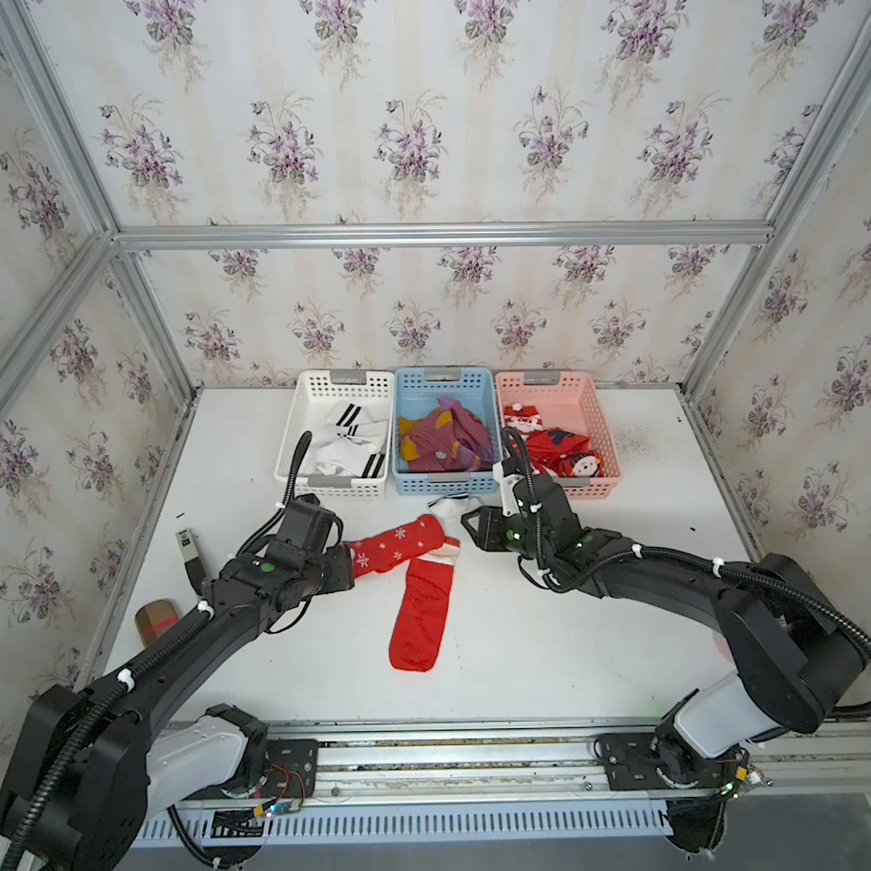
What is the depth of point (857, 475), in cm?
83.3
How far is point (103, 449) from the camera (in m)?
0.95
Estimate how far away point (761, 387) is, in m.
1.04
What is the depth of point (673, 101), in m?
0.84
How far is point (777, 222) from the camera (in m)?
0.94
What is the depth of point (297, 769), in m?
0.73
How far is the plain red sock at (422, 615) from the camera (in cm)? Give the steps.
Actual size ≈ 18.6 cm
Opposite edges: (411, 669), (433, 561)
Apparent size = √((433 - 411)² + (669 - 561)²) = 110 px
Focal length ≈ 530 px
Depth = focal length × actual size / apparent size = 530 × 18.6 / 110 = 89.6 cm
